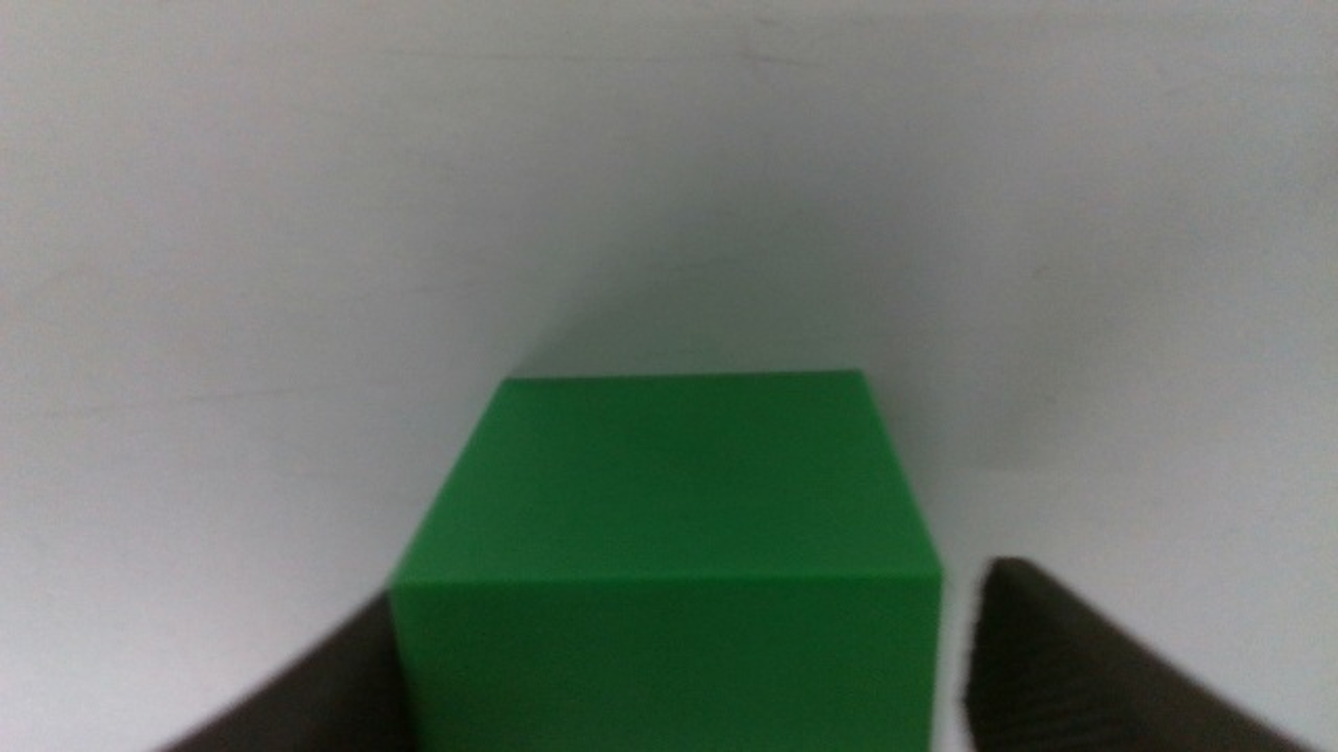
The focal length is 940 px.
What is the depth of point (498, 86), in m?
0.114
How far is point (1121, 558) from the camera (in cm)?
13.5
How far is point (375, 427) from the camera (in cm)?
13.3
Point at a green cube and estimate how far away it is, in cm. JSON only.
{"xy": [665, 583], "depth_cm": 8.4}
